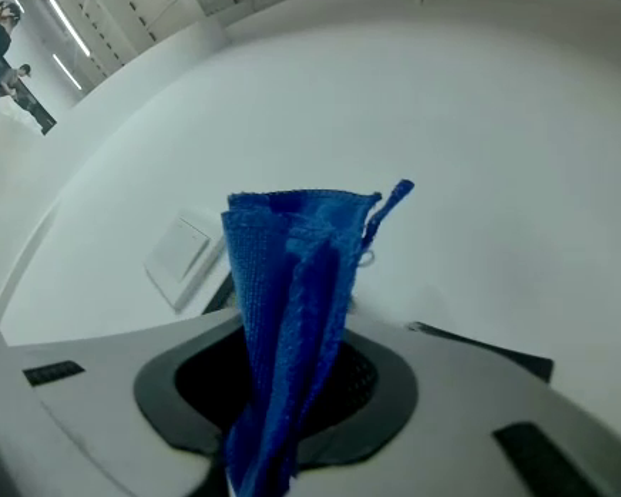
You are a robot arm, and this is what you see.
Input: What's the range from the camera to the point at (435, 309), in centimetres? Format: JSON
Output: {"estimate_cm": 11.9}
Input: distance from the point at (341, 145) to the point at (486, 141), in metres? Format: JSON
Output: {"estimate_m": 0.136}
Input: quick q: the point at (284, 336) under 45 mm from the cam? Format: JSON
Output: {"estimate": false}
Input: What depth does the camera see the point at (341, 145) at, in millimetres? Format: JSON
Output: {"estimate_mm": 196}
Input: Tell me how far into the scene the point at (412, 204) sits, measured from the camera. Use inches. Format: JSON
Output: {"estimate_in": 5.9}
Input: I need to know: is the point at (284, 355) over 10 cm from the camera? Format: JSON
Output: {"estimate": false}
